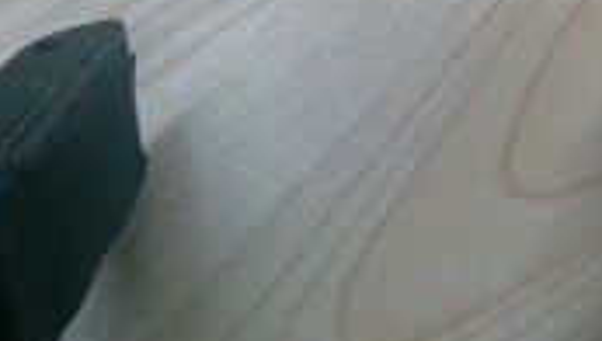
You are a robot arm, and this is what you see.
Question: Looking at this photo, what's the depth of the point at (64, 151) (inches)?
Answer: 3.0 in.

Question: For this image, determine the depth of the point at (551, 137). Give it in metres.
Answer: 0.107 m.

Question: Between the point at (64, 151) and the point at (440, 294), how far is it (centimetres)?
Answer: 5.2 cm.

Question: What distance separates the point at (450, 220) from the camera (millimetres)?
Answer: 105 mm.

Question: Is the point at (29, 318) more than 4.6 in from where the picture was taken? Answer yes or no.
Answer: No.

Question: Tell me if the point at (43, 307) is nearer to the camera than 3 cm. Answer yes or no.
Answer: No.

